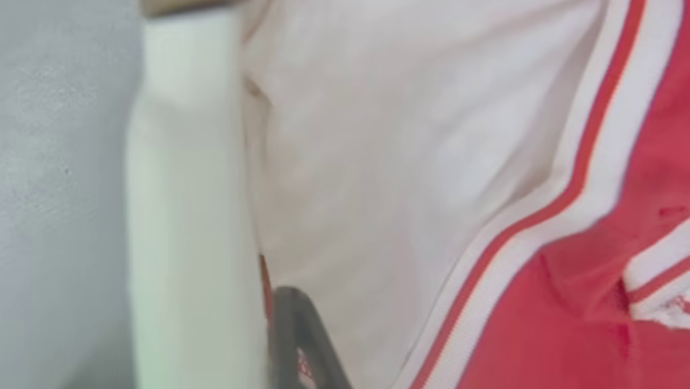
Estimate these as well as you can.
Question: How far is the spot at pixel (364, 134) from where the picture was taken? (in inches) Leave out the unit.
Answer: 7.6

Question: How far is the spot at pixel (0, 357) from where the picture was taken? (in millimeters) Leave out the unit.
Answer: 365

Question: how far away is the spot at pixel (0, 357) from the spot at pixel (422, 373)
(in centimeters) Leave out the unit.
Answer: 29.6

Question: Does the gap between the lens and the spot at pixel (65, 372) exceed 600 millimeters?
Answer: No.

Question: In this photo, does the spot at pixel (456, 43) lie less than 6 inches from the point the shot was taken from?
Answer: No.

